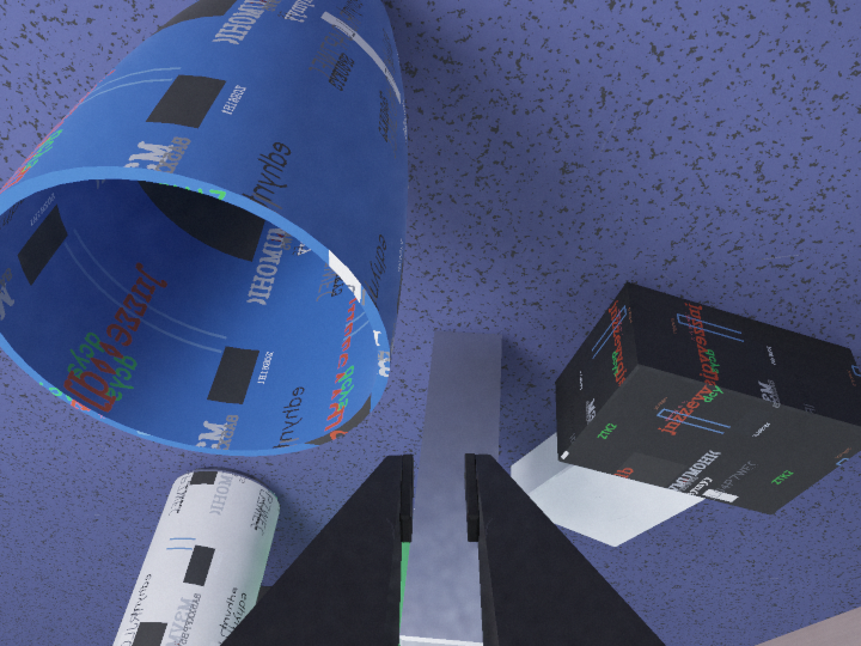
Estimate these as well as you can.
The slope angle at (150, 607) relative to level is 90 deg.
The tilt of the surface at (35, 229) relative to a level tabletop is 87 deg.
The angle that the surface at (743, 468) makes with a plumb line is 90 deg.
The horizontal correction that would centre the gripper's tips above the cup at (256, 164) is 47 millimetres.
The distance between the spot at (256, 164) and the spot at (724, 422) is 183 millimetres.
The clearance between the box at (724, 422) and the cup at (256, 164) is 94 millimetres.
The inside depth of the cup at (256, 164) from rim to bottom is 103 millimetres.
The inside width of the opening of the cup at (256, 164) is 62 millimetres.
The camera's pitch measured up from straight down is 47 deg.
